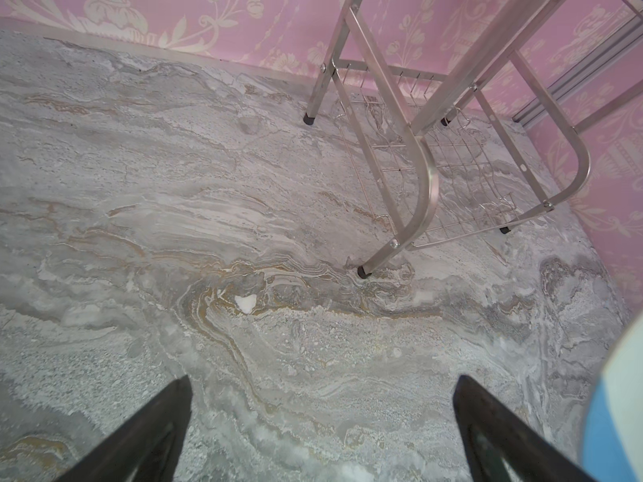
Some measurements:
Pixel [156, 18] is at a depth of 34.6 cm.
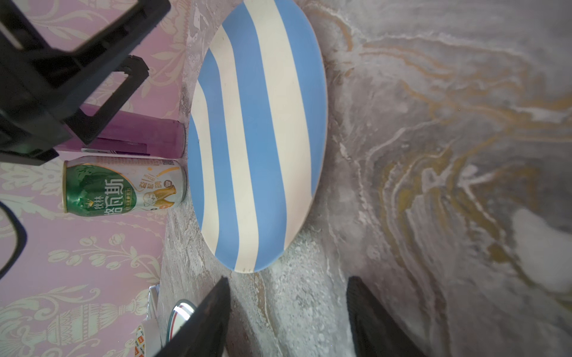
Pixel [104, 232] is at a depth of 36.8 cm.
